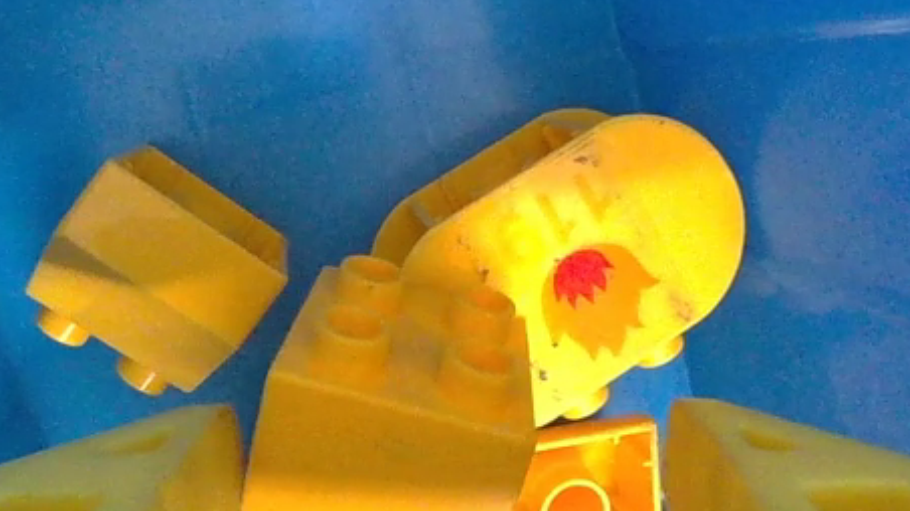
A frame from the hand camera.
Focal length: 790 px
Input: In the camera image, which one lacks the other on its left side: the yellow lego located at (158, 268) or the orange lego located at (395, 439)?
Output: The yellow lego.
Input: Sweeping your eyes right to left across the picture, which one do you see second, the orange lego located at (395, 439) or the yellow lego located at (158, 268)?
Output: The yellow lego.
